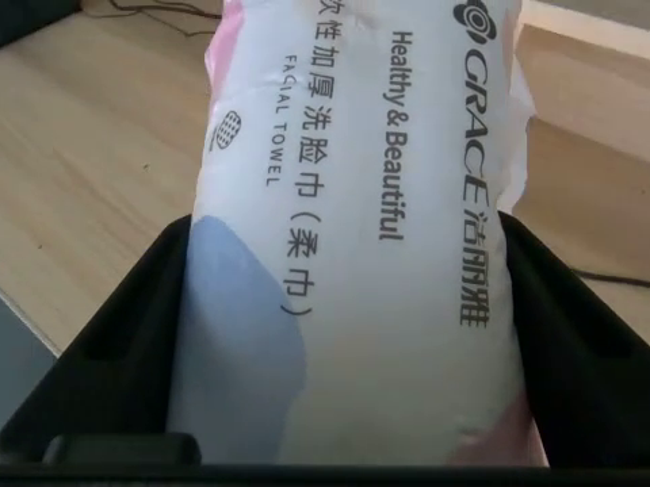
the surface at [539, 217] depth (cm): 46.0
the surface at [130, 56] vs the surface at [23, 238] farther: surface at [130, 56]
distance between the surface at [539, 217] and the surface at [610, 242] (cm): 6.8
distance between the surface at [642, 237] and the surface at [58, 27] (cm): 86.5
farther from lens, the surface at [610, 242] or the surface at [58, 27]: surface at [58, 27]
